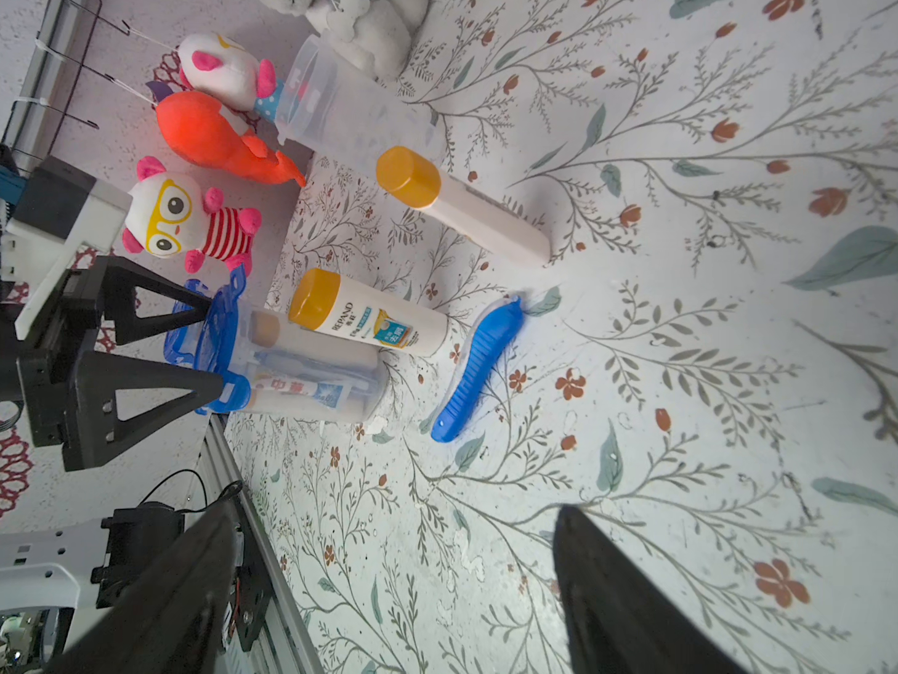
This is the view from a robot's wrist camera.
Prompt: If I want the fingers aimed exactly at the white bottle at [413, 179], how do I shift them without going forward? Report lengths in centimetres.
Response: right 0.8, up 4.5

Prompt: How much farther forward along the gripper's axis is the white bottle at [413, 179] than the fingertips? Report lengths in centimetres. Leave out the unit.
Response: 14.3

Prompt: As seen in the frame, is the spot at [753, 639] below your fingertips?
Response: yes

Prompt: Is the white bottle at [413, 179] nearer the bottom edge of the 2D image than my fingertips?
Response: no

